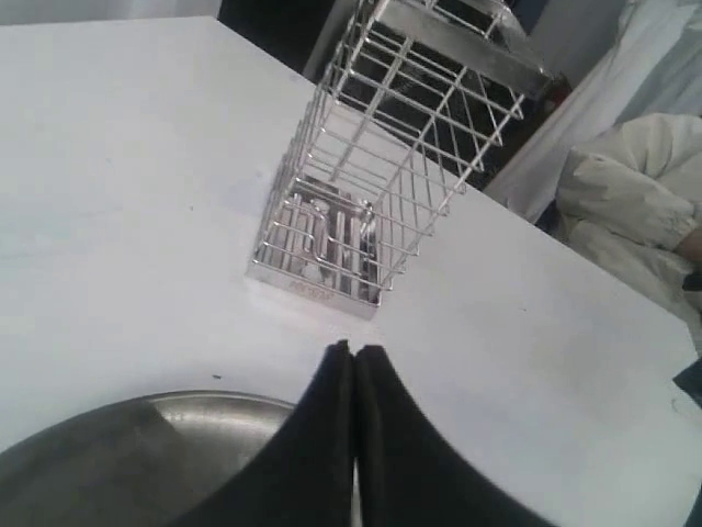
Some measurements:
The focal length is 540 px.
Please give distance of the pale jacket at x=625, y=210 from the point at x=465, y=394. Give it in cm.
112.3 cm.
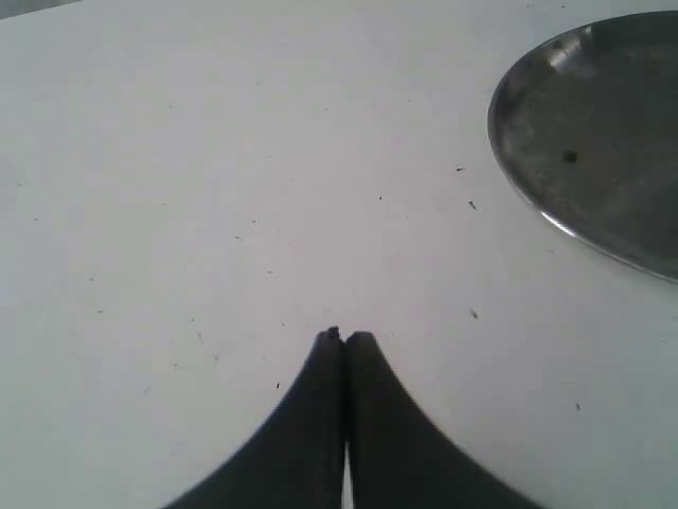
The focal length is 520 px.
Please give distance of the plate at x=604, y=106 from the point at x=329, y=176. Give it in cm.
17.9 cm.
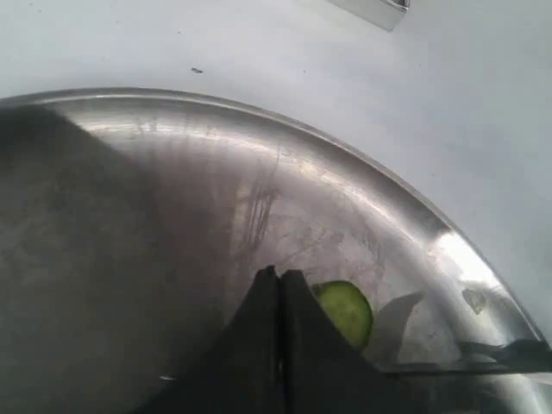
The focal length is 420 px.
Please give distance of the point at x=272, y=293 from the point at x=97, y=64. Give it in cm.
11.6 cm.
